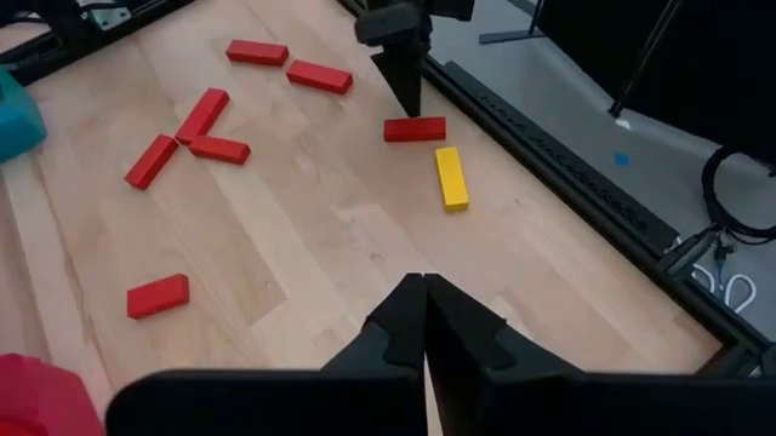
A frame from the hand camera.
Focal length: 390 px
To put a marker next to the yellow block at 449,162 on the side nearest the red block at 163,294, should it go on the left or right of the yellow block at 449,162 in the photo?
Answer:
left
Reading the image from its left edge, does the red block at 163,294 come later than the yellow block at 449,162?
Answer:
no
Which is nearer to bumping into the bottom border of the picture: the red block at 163,294 or the yellow block at 449,162?
Answer:
the red block
